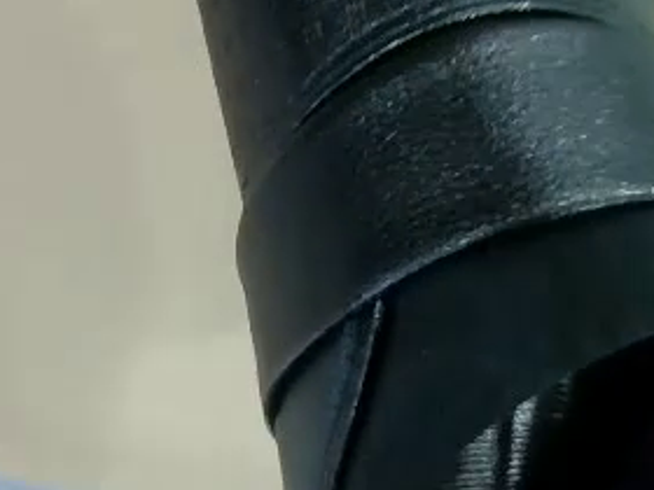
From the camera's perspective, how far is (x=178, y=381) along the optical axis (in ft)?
1.126

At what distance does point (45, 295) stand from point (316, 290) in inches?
9.30

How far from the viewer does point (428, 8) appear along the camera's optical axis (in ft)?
0.315

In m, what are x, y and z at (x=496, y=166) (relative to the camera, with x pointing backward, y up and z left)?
(-0.088, 0.008, -0.018)

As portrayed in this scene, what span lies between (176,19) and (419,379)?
219mm

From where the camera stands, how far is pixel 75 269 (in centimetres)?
30.5

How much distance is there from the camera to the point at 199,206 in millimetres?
311

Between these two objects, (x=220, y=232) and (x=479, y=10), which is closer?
(x=479, y=10)

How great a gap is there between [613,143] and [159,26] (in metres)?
0.215

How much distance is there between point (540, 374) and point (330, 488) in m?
0.026

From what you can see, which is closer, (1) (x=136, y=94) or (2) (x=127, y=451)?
(1) (x=136, y=94)

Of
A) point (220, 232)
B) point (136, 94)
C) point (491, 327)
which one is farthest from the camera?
point (220, 232)

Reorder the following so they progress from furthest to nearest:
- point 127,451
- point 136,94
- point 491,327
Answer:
point 127,451
point 136,94
point 491,327

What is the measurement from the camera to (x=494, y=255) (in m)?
0.086

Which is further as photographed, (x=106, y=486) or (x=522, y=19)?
(x=106, y=486)

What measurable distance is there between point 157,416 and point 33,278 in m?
0.085

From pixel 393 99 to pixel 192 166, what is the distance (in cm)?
21.6

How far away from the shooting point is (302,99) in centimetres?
10.2

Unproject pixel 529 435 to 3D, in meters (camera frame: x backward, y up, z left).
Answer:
(-0.134, -0.030, -0.034)

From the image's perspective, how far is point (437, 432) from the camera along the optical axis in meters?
0.088

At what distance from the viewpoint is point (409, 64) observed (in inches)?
3.74

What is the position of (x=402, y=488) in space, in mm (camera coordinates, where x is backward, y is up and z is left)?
(-90, -26, -9)

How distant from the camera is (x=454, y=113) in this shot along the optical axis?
0.091 meters
